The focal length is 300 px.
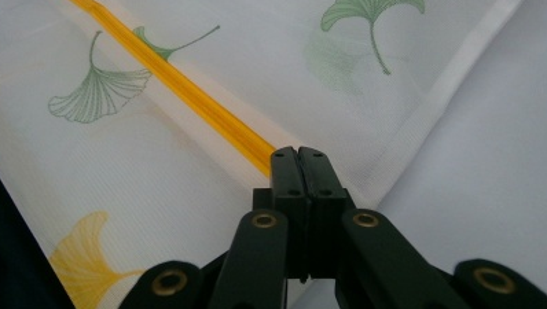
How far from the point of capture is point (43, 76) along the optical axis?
0.17m

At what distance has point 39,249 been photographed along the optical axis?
0.383 feet

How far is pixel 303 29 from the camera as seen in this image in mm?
180

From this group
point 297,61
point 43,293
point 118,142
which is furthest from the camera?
point 297,61

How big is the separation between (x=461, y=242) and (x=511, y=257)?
0.063 ft

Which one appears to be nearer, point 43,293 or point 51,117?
point 43,293

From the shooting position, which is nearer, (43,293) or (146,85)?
(43,293)

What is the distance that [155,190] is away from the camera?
12.6 cm

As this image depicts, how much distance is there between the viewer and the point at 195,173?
0.421 feet

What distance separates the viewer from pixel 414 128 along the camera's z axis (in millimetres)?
148

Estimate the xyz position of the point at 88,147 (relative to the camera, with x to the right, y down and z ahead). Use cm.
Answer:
(-9.0, -0.3, 14.4)

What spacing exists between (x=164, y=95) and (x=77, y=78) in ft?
0.19

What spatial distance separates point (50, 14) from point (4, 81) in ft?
0.19

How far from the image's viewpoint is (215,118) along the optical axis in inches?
5.70

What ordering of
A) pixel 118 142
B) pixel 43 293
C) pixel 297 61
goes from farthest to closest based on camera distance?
pixel 297 61, pixel 118 142, pixel 43 293

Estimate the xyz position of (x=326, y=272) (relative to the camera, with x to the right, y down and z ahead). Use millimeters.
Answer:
(13, 30, 75)

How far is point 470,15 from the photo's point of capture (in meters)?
0.17

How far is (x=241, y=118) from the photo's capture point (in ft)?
0.48

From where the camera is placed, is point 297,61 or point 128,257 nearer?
point 128,257

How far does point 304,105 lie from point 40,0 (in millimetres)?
202

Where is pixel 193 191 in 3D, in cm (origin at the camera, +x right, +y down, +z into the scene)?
(-3.3, 1.5, 12.3)

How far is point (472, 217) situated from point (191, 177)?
12.1cm

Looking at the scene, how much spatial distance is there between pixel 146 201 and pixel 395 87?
0.441 feet
